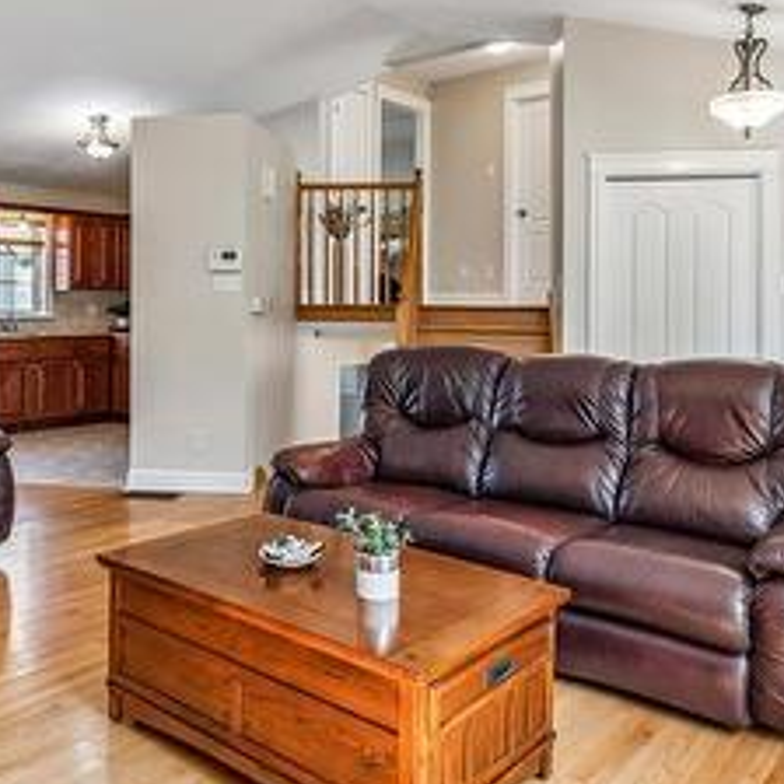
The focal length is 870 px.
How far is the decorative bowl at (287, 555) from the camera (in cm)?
254.3
